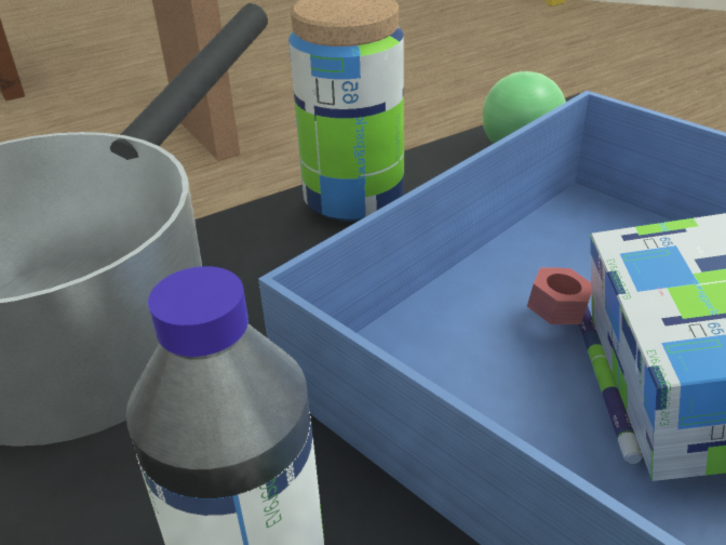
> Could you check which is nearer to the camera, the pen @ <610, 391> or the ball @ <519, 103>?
For the pen @ <610, 391> versus the ball @ <519, 103>, closer to the camera is the pen.
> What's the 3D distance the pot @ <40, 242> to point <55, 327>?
In the real scene, the pot @ <40, 242> and point <55, 327> are separated by 0.172 m, point to point.
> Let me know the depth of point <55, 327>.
In this image, the depth of point <55, 327> is roughly 0.353 m.
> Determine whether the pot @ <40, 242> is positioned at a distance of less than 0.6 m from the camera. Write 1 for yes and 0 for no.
1
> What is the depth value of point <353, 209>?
The distance from the camera to point <353, 209> is 0.540 m.
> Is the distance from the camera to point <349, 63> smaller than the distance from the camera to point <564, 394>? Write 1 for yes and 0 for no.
0
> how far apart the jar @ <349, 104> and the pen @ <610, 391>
The jar @ <349, 104> and the pen @ <610, 391> are 0.240 m apart.
